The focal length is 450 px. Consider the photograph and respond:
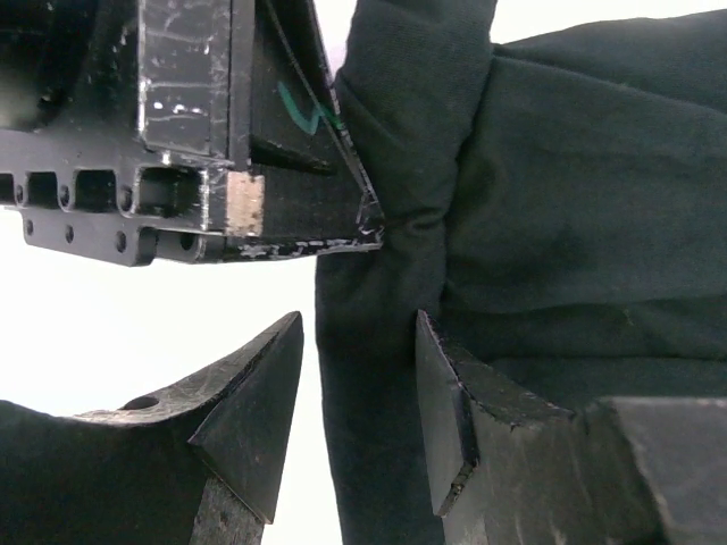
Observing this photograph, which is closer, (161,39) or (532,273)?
(161,39)

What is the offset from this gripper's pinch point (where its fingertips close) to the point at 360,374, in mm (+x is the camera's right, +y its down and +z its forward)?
(1, 19, 10)

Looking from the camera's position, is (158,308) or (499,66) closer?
(499,66)

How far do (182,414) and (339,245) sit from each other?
7.3 centimetres

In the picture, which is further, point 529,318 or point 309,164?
point 529,318

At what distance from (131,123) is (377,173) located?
0.092 metres

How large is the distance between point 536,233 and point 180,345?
14.4 centimetres

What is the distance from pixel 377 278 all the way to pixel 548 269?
0.061 meters

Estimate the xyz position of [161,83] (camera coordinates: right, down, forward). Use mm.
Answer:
(-29, -26, 62)

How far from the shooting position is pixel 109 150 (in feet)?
0.223

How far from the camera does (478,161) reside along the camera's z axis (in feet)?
0.510

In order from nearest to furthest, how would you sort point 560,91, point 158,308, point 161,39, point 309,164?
point 161,39, point 309,164, point 560,91, point 158,308

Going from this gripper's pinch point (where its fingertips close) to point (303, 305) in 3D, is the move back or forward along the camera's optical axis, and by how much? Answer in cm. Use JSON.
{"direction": "forward", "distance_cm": 2.7}

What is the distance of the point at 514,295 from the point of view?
159mm

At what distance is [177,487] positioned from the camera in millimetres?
60

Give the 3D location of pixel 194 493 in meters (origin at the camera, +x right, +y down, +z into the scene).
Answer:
(-0.026, 0.033, 0.065)

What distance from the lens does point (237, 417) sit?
0.273 feet

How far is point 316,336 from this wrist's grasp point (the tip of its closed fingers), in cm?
2.1

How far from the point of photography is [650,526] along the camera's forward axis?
1.14 inches

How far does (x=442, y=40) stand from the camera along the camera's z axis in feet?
0.450

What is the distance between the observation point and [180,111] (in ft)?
0.212

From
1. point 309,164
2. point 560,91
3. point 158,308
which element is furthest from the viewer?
point 158,308

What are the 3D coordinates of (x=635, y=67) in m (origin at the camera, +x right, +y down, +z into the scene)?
(0.091, -0.071, 0.154)

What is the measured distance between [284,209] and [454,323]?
8.2cm

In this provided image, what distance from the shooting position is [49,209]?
3.50 inches

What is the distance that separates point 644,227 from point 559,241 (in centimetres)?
3.0

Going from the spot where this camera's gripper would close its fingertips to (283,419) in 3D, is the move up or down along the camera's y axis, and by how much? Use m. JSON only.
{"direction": "down", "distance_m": 0.022}
